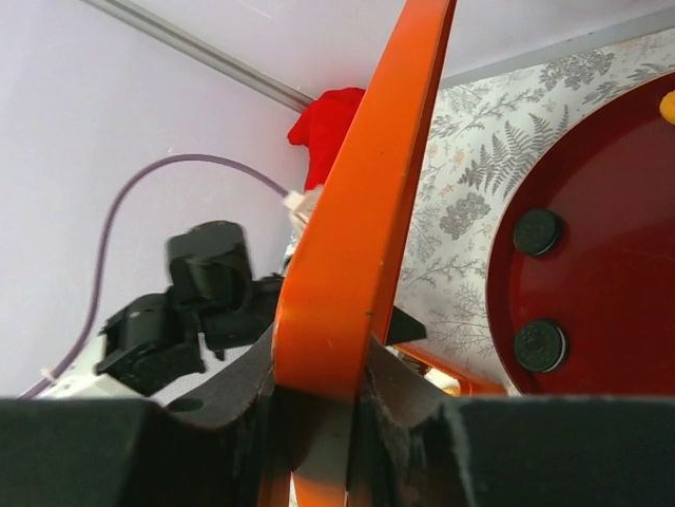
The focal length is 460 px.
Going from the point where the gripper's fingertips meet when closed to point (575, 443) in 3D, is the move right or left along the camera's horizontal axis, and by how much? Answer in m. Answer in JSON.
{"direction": "right", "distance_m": 0.023}

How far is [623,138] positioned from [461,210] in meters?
0.18

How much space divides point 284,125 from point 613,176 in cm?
67.7

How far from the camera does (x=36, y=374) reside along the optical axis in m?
0.77

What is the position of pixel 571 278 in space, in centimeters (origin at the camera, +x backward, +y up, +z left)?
(-40.8, -2.2, -20.6)

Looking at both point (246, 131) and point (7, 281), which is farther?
point (246, 131)

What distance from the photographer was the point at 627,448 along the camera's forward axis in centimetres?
3.2

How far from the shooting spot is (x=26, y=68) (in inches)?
28.14

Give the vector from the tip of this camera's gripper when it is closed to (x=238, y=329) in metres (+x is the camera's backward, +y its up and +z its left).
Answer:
(-0.264, -0.049, 0.084)

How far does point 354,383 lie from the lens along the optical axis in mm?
84

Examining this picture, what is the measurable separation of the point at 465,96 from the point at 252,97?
462 millimetres

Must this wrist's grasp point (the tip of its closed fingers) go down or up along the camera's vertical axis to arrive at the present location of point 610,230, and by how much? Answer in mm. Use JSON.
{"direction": "up", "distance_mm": 39}

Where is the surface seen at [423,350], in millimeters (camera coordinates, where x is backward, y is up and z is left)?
(-513, -108, -96)

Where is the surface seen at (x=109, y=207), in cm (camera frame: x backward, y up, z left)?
(-80.0, 8.2, 40.9)

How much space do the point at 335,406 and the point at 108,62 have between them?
0.87m

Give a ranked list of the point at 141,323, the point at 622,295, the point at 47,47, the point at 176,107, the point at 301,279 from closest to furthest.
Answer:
the point at 301,279 → the point at 622,295 → the point at 141,323 → the point at 47,47 → the point at 176,107

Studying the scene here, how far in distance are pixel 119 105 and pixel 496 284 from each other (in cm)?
69.9

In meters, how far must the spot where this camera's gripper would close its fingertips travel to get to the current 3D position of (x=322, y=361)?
0.07

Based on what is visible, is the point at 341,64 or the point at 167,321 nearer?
the point at 167,321

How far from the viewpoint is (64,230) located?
30.29 inches

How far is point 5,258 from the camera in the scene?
72.9 centimetres

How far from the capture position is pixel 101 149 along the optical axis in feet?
2.57

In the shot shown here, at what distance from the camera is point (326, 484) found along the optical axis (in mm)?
104

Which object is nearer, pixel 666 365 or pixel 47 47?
pixel 666 365

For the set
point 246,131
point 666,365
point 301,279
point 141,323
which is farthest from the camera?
point 246,131

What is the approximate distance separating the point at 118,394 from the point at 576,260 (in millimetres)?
422

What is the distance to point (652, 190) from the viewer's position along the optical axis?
0.38 meters
